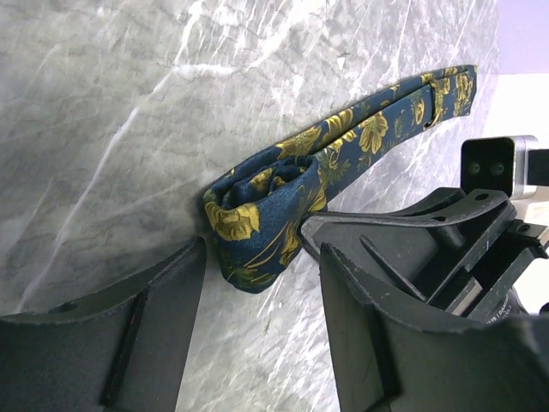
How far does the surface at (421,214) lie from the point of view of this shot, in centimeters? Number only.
20.4

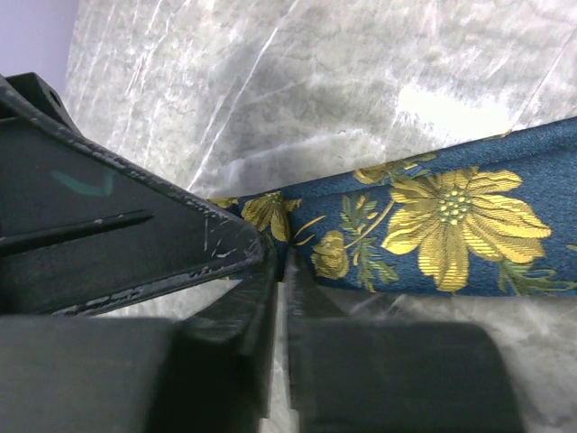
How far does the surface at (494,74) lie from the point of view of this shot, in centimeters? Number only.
10.6

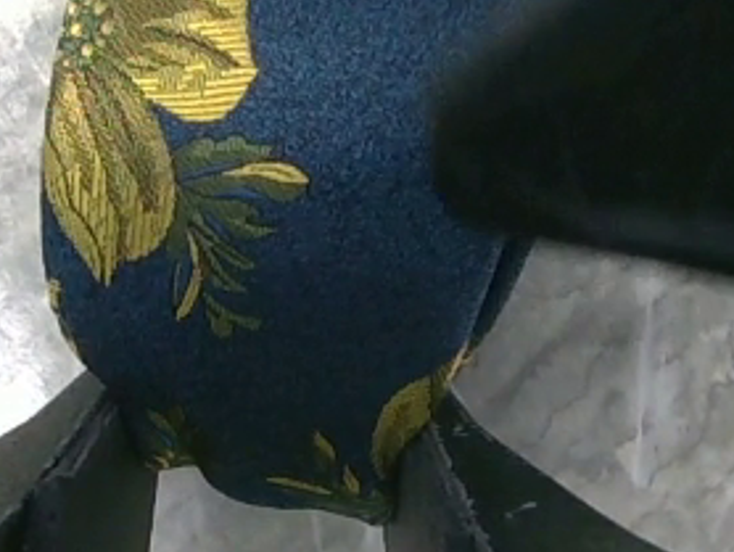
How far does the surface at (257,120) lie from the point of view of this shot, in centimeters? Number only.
9.6

